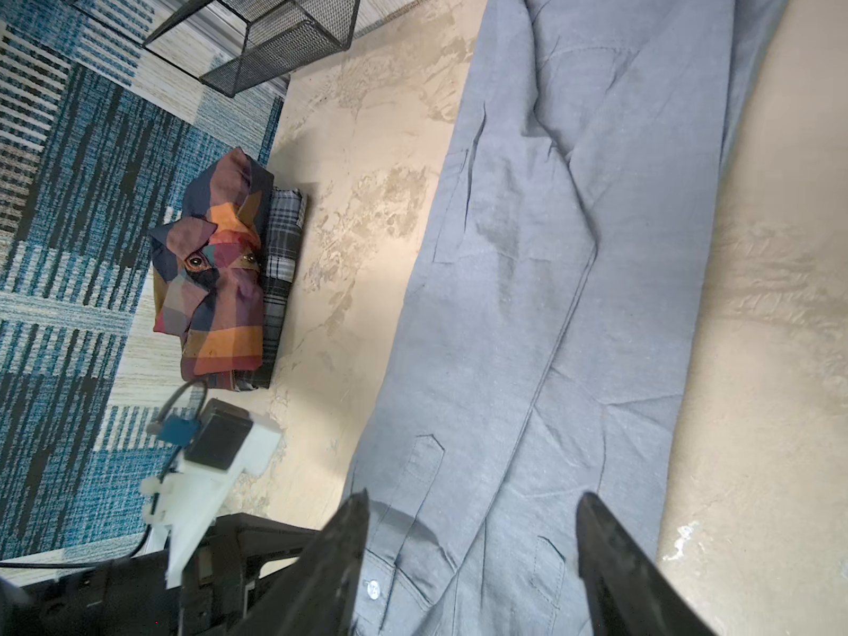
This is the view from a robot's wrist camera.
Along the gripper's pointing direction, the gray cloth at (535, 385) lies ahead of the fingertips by 6 in.
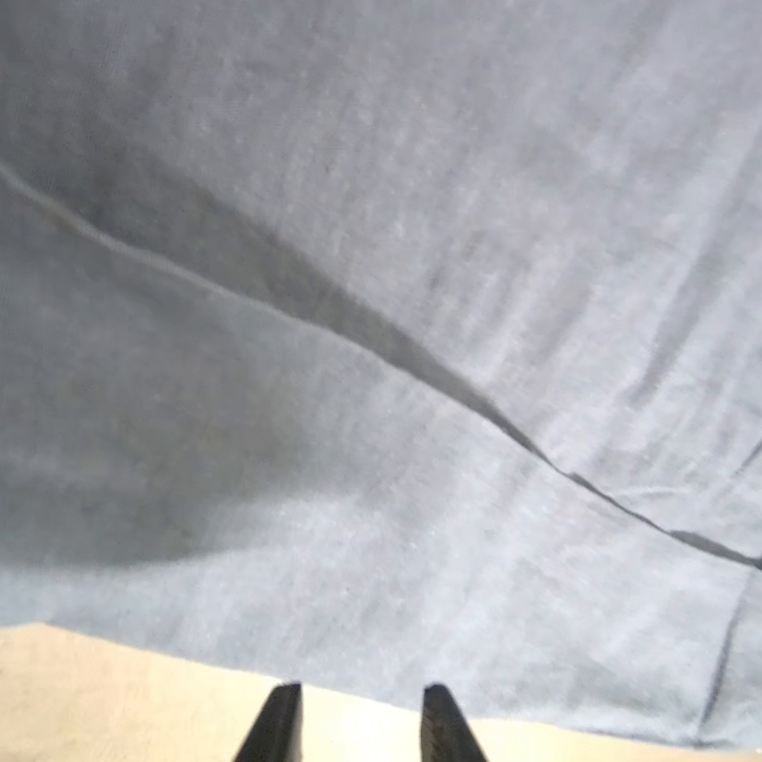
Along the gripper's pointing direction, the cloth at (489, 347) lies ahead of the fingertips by 2 in.
